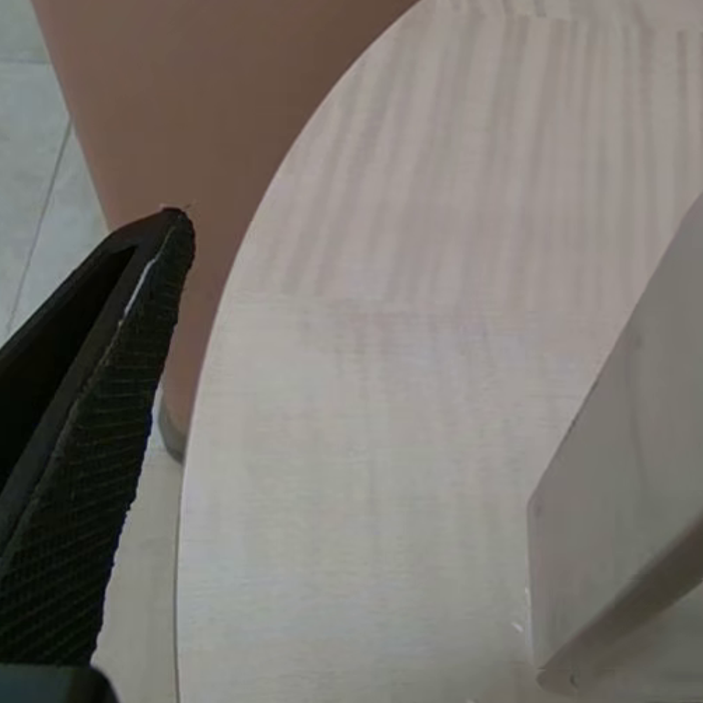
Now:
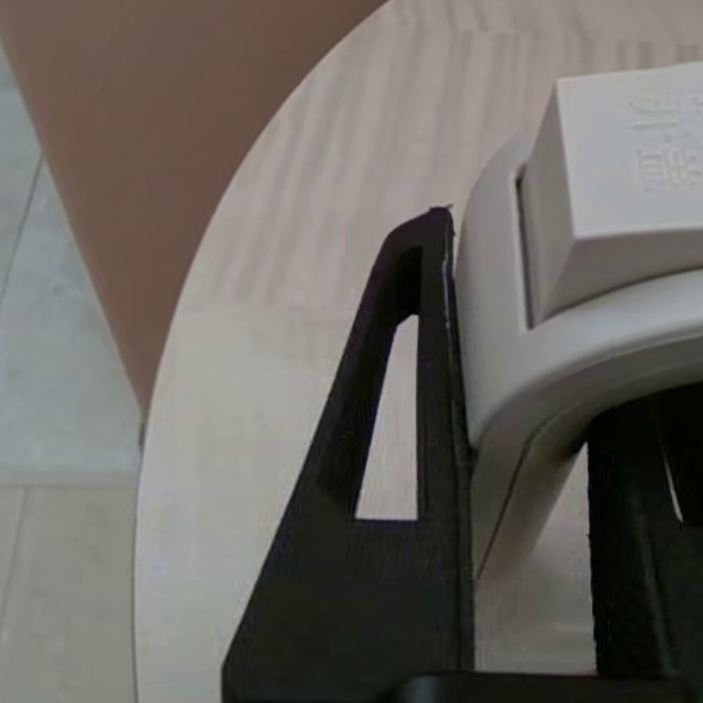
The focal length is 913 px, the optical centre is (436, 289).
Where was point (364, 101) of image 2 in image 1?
[417, 87]
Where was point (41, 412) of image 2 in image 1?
hidden
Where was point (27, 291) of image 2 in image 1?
[50, 267]
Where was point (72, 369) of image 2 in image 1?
hidden
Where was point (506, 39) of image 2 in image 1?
[563, 27]
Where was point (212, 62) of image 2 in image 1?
[250, 41]
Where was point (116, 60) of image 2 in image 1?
[153, 37]
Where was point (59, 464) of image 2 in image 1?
hidden
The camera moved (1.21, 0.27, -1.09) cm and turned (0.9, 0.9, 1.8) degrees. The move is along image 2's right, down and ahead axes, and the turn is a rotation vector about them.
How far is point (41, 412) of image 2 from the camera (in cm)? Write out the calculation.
Match in image 1: hidden, so can't triangulate
Depth: about 107.7 cm
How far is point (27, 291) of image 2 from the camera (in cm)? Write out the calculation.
Match in image 1: (50, 267)
Lens distortion: small
Without the rotation = (50, 267) rotated by (-0.9, -0.9, -1.8) degrees = (33, 294)
Shift in x = 33 - 27 = 6 px, too small to triangulate
Depth: about 116.9 cm
